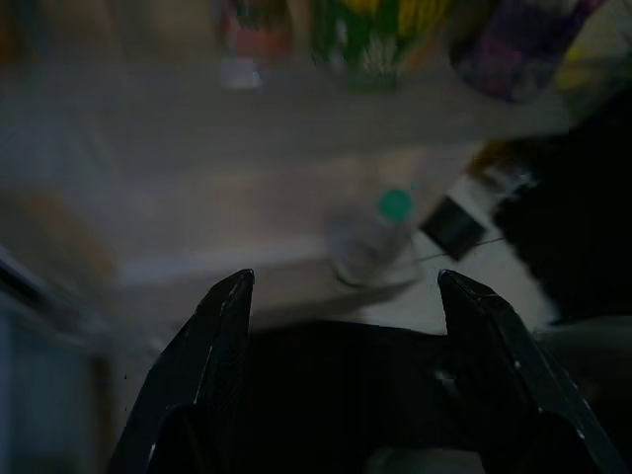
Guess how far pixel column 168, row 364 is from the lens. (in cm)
Around 7.3 cm

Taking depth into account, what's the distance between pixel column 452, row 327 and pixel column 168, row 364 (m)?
Around 0.067 m

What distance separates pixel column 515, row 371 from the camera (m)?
Around 0.071 m

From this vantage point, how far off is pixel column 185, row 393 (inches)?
Around 2.6 in

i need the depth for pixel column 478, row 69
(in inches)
Around 10.0 in

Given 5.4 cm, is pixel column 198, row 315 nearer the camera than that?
No

